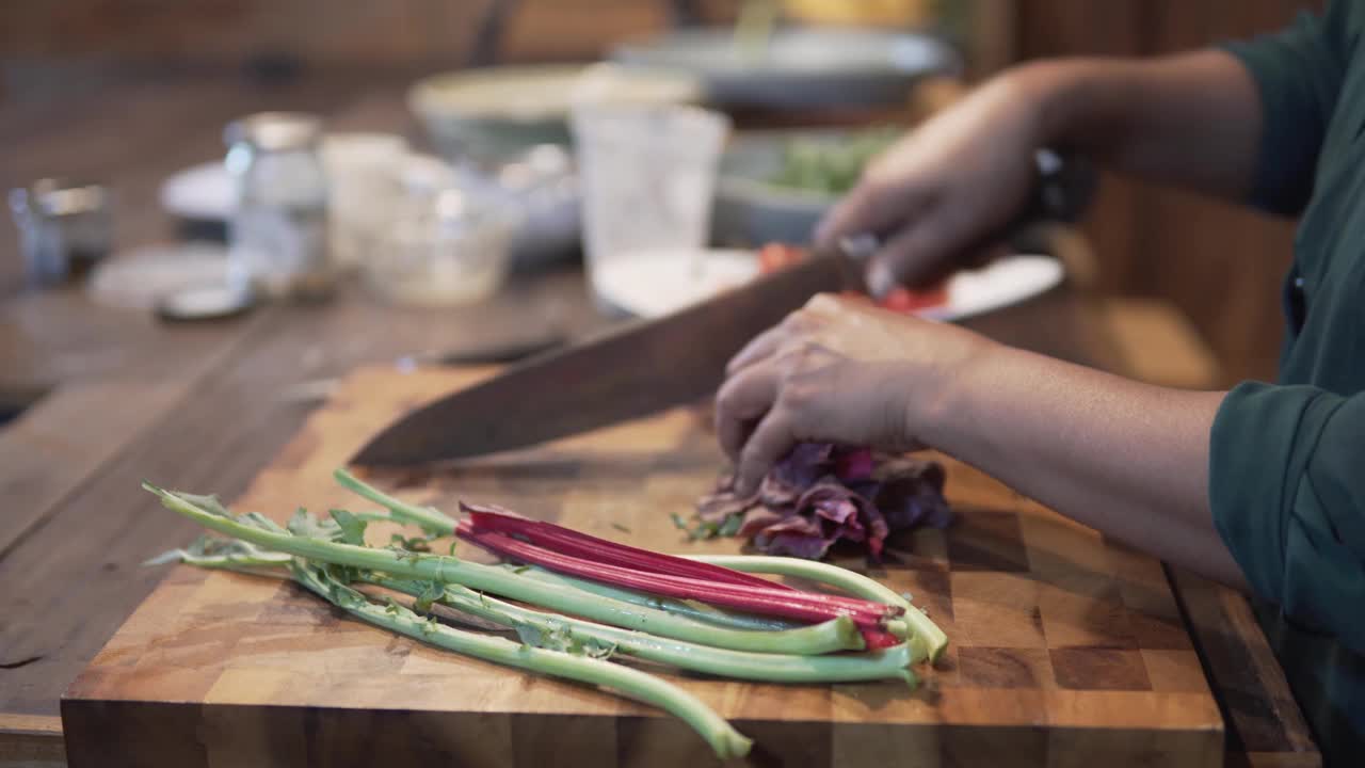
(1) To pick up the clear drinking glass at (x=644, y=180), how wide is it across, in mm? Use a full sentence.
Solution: The clear drinking glass at (x=644, y=180) measures 84 mm across.
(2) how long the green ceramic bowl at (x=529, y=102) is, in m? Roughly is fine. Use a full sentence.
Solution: Measured end to end, the green ceramic bowl at (x=529, y=102) is approximately 0.20 m.
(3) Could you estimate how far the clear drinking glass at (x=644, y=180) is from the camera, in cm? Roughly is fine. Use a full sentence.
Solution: The estimated depth of the clear drinking glass at (x=644, y=180) from the camera is 127 cm.
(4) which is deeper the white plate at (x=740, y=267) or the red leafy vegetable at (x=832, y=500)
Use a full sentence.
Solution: Out of the white plate at (x=740, y=267) and the red leafy vegetable at (x=832, y=500), the one further from the camera is the white plate.
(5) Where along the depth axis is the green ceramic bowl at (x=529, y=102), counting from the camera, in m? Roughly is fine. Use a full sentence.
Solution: From where the picture was taken, the green ceramic bowl at (x=529, y=102) is about 1.60 m away.
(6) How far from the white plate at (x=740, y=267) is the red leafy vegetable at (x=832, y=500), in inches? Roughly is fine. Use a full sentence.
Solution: The distance separating the red leafy vegetable at (x=832, y=500) and the white plate at (x=740, y=267) is roughly 14 in.
